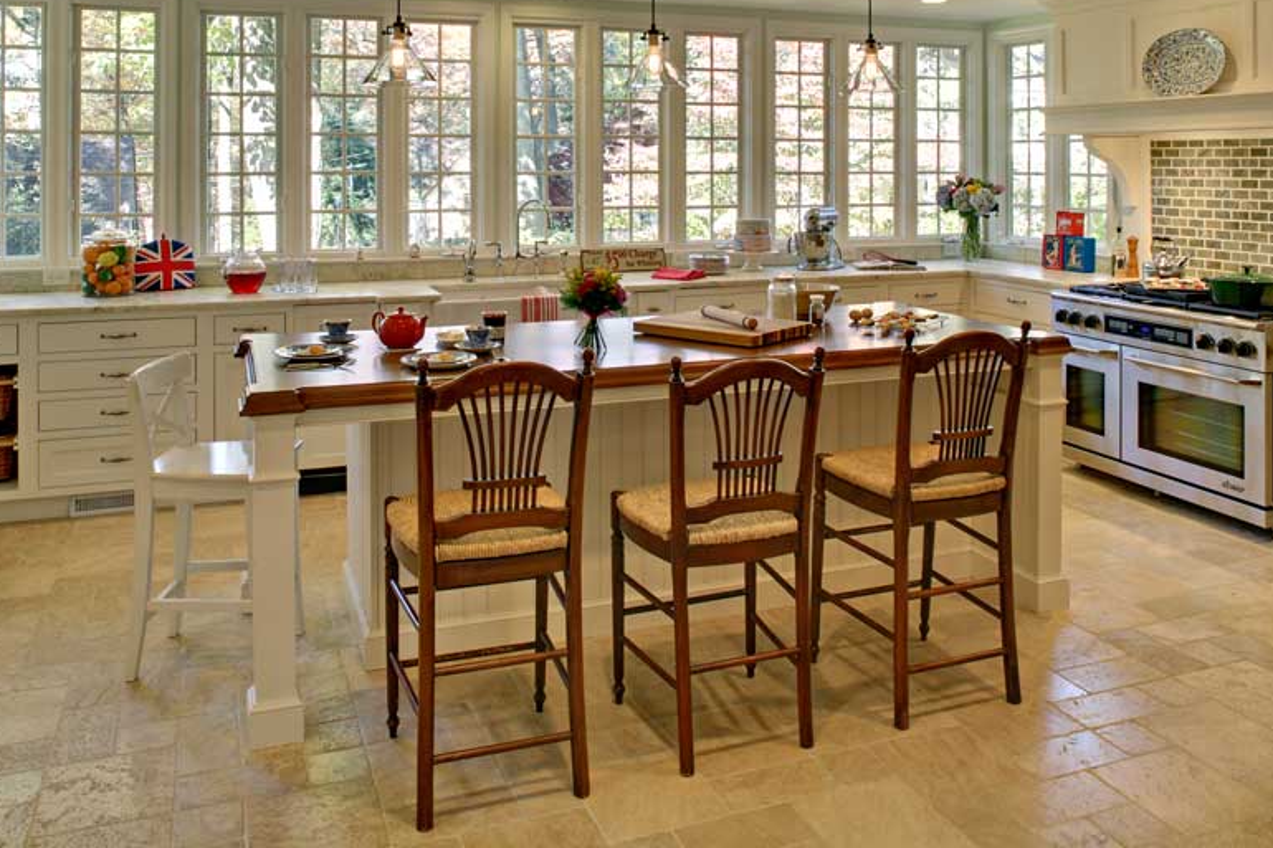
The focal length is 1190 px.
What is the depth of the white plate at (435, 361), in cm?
343.4
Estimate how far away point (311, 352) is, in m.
3.602
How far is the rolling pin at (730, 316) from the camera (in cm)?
400.4
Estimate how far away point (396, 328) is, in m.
3.729
